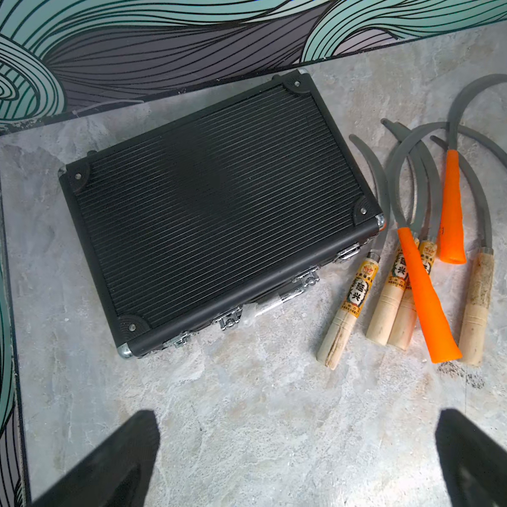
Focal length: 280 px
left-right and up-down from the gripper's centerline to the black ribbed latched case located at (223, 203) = 3.0 inches to the left, 0.0 inches up.
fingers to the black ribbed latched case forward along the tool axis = 9.1 inches.
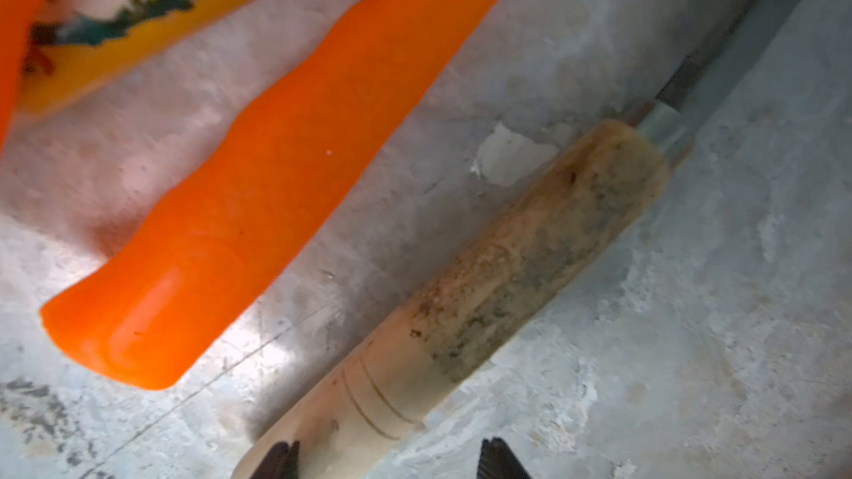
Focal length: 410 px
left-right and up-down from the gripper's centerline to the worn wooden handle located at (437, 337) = 0.5 inches to the right, 1.0 inches up.
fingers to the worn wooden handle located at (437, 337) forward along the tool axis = 0.4 inches.
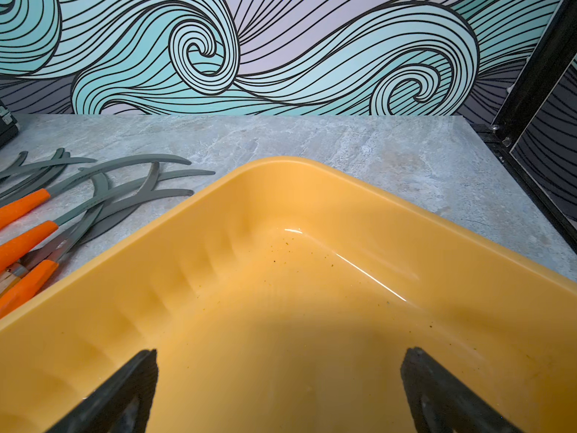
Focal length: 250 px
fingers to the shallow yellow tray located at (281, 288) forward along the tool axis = 3.6 inches.
